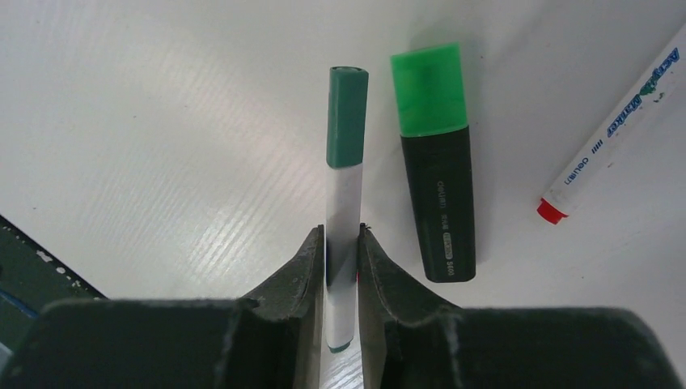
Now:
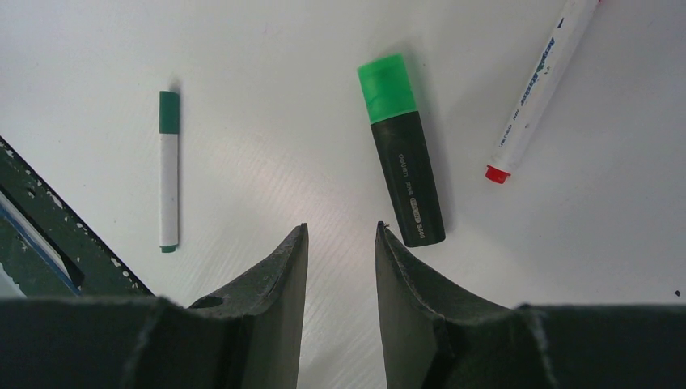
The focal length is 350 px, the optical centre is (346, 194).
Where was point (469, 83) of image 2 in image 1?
[540, 92]
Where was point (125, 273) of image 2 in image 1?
[60, 269]
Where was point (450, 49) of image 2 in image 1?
[524, 41]
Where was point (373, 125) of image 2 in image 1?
[405, 138]
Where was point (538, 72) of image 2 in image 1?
[642, 96]
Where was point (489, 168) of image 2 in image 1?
[543, 202]
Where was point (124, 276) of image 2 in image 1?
[58, 273]
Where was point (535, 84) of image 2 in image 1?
[636, 113]
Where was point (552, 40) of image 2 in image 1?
[676, 53]
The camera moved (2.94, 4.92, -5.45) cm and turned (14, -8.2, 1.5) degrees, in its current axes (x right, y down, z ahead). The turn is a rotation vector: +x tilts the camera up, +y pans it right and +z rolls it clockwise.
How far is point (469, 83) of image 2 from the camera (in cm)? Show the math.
In image 1: (540, 92)
Lens distortion: small
With the camera's turn undone = (540, 92) rotated by (-14, 8.2, -1.5) degrees = (599, 169)
Parallax in x = 599 - 469 = 130 px
Pixels from centre = 599 - 346 = 253 px
Depth = (focal length * move right - pixels from centre * move ahead) / parallax = (350 * 2.94 - 253 * (-5.45)) / 130 = (1029 - (-1378.85)) / 130 = 2407.85 / 130 = 18.5 cm
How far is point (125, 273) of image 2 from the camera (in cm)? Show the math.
In image 1: (60, 269)
Lens distortion: small
With the camera's turn undone = (60, 269) rotated by (-14, 8.2, -1.5) degrees = (119, 359)
Parallax in y = 359 - 273 = 86 px
Pixels from centre = 359 - 194 = 165 px
Depth = (focal length * move down - pixels from centre * move ahead) / parallax = (350 * 4.92 - 165 * (-5.45)) / 86 = (1722 - (-899.25)) / 86 = 2621.25 / 86 = 30.5 cm
